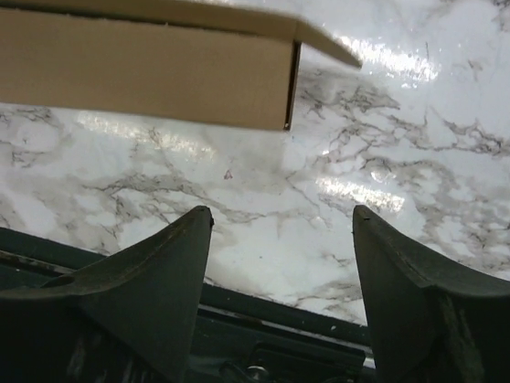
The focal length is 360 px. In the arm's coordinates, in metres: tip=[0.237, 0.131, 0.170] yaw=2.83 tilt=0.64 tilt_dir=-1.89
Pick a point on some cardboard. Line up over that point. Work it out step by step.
Cardboard: pixel (84, 47)
Spot straight below the gripper: (285, 147)
Offset right in the image ~ -0.103 m
Offset up in the image ~ 0.073 m
Image right, in the arm's axes = (cos(yaw), sin(yaw)) = (cos(2.83), sin(2.83)) = (-0.952, 0.307)
Image up, in the arm's axes = (-sin(yaw), cos(yaw)) = (-0.307, -0.952)
Move = offset right * image right + offset up * image up = -0.103 * (-0.952, 0.307) + 0.073 * (-0.307, -0.952) = (0.076, -0.101) m
New position = tip + move = (0.237, 0.131) + (0.076, -0.101) = (0.313, 0.030) m
Distance to move = sqrt(0.076**2 + (-0.101)**2) = 0.126 m
Lined up to begin with (within 0.02 m)? 0.126 >= 0.02, so no
